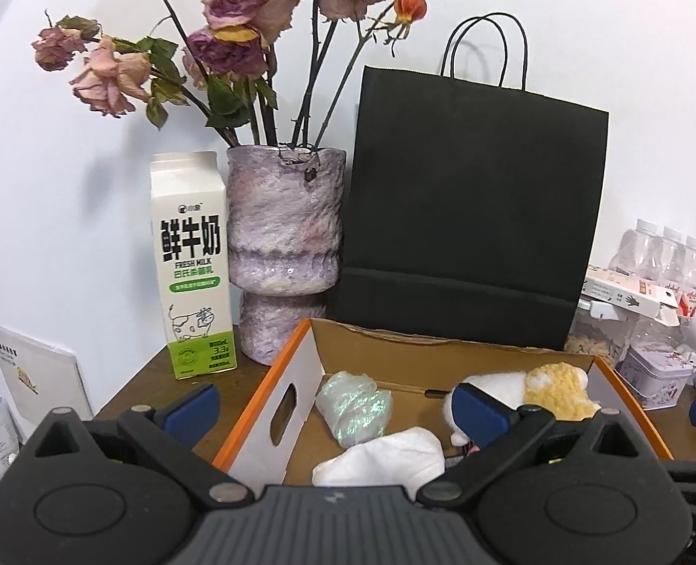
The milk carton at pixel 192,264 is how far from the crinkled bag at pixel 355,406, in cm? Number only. 20.2
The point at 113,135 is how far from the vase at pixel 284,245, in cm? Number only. 38.2
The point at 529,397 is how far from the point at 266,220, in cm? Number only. 27.5
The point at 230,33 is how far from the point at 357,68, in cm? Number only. 22.7
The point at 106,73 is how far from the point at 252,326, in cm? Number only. 30.1
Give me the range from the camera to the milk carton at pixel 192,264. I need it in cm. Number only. 33.0
